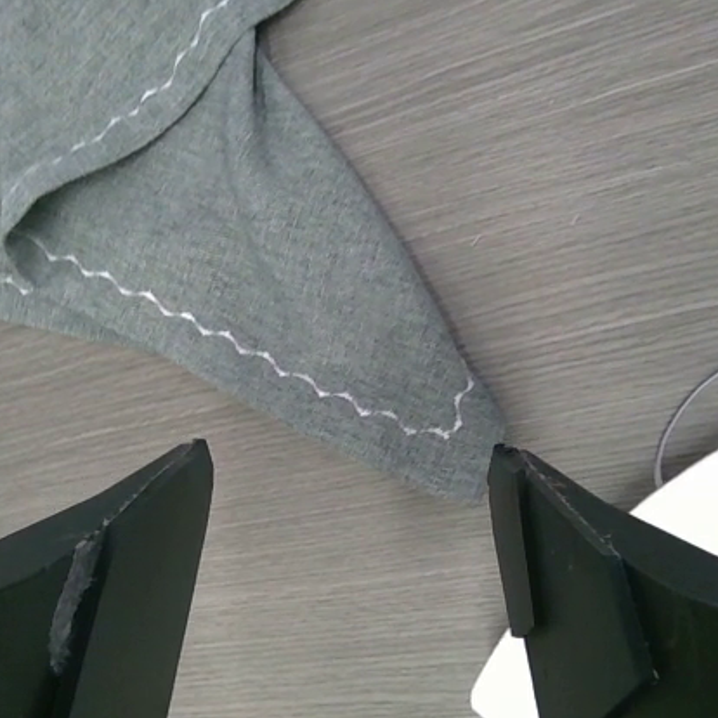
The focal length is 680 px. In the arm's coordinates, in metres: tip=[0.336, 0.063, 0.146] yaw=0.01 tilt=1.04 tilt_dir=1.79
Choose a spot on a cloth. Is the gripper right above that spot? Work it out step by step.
Cloth: pixel (73, 151)
Where the gripper would land: (464, 470)
Offset right in the picture ≈ -0.191 m
Offset up in the picture ≈ 0.159 m
Picture right, in the arm's axes = (cos(yaw), sin(yaw)) = (cos(0.01), sin(0.01)) = (1.000, 0.010)
Picture up, in the arm's axes = (-sin(yaw), cos(yaw)) = (-0.010, 1.000)
Move = offset right × picture right + offset up × picture up = -0.191 × (1.000, 0.010) + 0.159 × (-0.010, 1.000) = (-0.193, 0.157) m
New position = tip + move = (0.336, 0.063) + (-0.193, 0.157) = (0.143, 0.220) m
Distance to move = √((-0.193)² + 0.157²) = 0.249 m
Lined up (within 0.02 m)? 0.249 ≥ 0.02, so no
